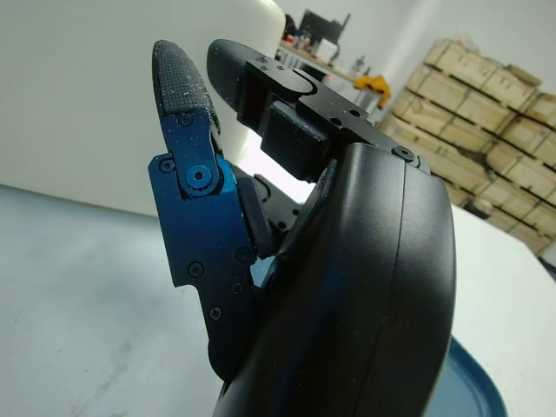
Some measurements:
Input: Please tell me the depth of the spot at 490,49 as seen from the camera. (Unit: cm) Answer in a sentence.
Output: From the viewpoint of this photo, the spot at 490,49 is 227.7 cm away.
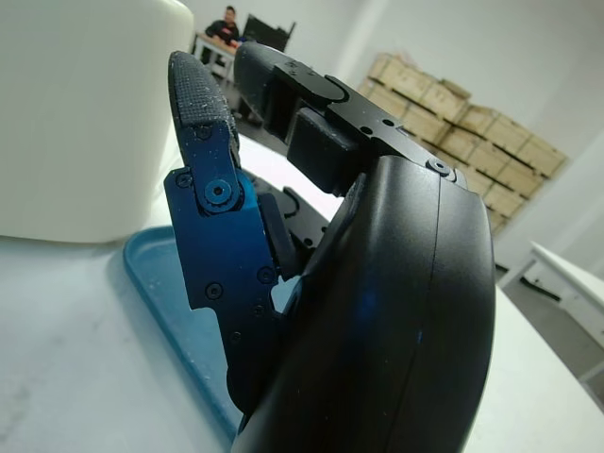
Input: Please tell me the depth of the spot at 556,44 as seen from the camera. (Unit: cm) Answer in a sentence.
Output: From the viewpoint of this photo, the spot at 556,44 is 281.3 cm away.
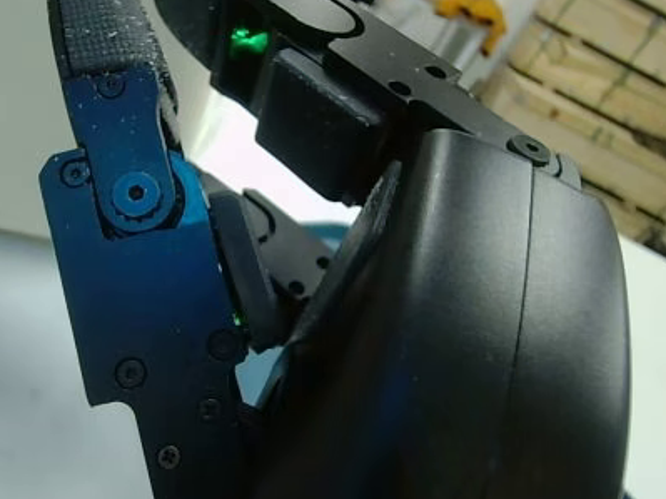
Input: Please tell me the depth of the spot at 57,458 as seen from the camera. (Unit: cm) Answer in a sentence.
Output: From the viewpoint of this photo, the spot at 57,458 is 14.1 cm away.
